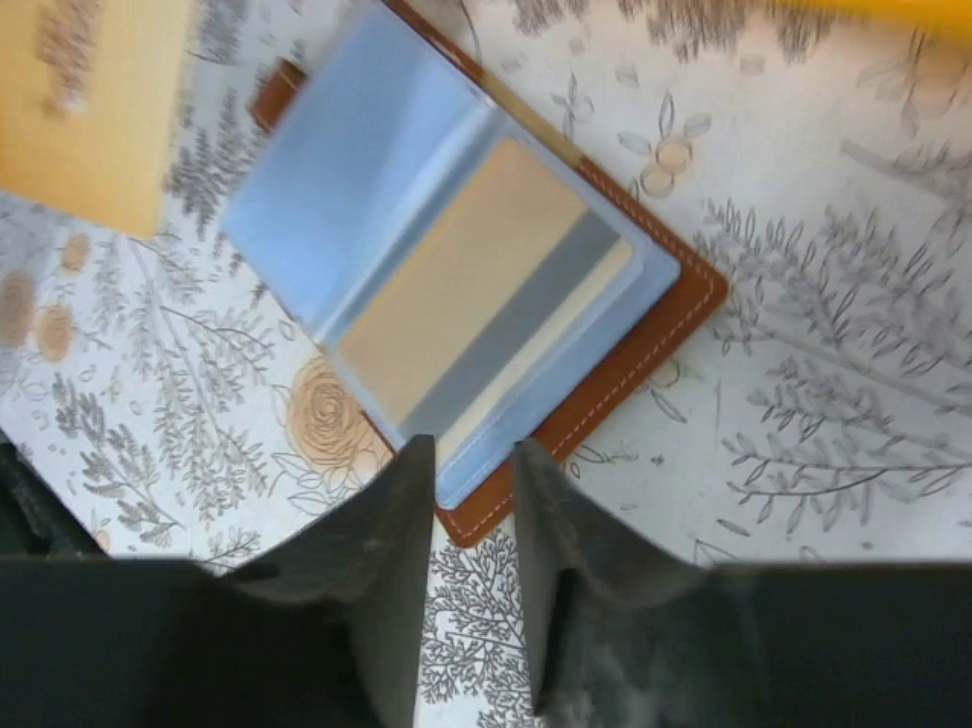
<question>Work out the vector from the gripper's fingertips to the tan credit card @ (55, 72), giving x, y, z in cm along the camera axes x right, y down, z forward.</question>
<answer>(-8.7, -8.1, -1.3)</answer>
